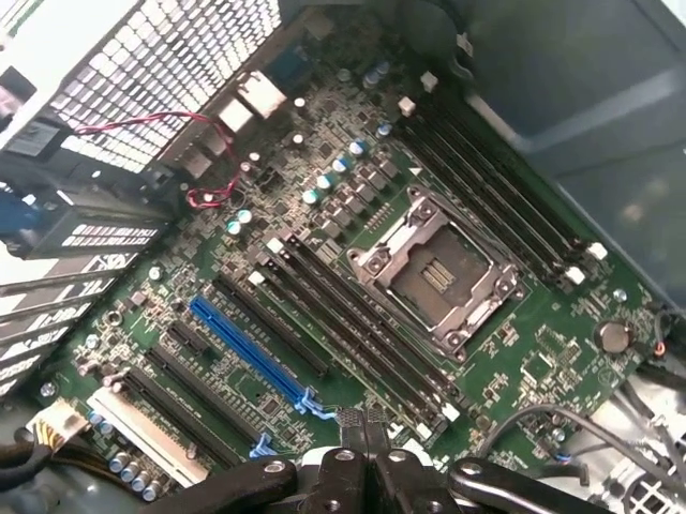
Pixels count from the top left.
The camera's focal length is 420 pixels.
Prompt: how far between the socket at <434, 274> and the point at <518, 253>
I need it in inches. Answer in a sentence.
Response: My estimate is 2.2 inches.

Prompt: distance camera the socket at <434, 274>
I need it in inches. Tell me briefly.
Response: Depth: 10.7 inches.

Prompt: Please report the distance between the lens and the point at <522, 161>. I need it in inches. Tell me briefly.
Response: Roughly 10.7 inches from the viewpoint.

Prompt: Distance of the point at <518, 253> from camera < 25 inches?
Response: yes

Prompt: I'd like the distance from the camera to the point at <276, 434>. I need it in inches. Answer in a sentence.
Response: I'd estimate 10.8 inches.

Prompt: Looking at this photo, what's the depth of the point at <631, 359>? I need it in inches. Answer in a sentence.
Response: It's about 11.2 inches away.

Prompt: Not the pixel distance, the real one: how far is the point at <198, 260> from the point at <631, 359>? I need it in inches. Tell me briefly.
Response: 11.7 inches or so.

